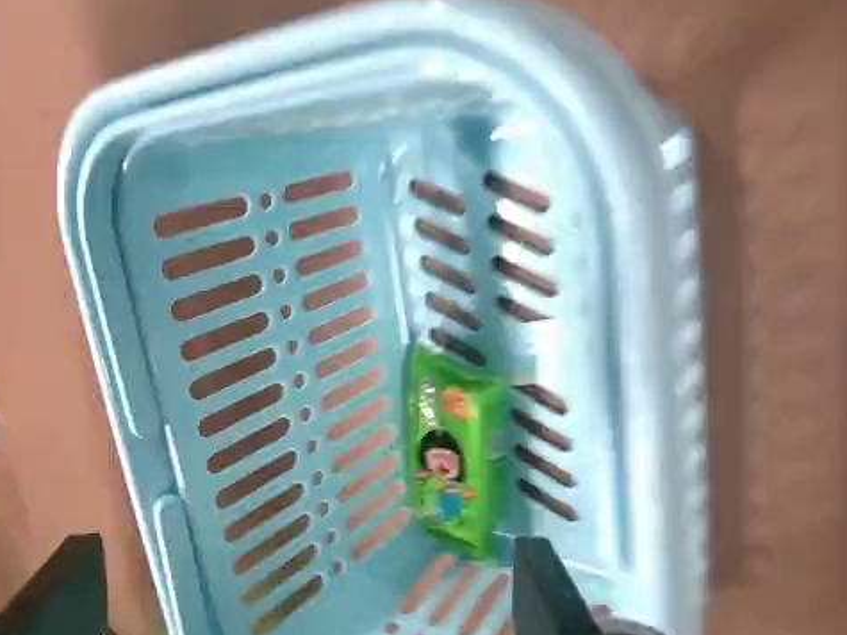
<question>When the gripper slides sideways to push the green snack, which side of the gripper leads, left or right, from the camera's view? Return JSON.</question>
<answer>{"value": "right"}</answer>
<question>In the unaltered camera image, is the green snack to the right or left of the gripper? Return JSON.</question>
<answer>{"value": "right"}</answer>
